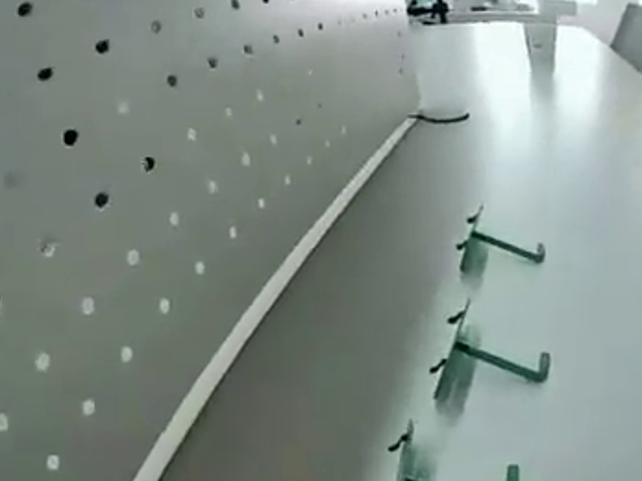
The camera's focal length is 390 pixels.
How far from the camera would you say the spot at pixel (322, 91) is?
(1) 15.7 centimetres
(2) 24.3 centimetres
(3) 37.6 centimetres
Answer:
(2) 24.3 centimetres
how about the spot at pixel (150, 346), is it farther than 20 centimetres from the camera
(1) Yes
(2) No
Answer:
(2) No
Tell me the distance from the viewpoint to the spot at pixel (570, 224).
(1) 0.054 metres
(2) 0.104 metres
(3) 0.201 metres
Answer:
(3) 0.201 metres
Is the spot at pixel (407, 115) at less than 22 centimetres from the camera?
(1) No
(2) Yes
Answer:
(1) No
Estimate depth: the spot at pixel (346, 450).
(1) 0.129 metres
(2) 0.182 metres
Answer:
(1) 0.129 metres
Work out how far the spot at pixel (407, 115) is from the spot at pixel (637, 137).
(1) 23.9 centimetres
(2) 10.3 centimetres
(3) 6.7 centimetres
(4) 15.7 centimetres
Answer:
(1) 23.9 centimetres
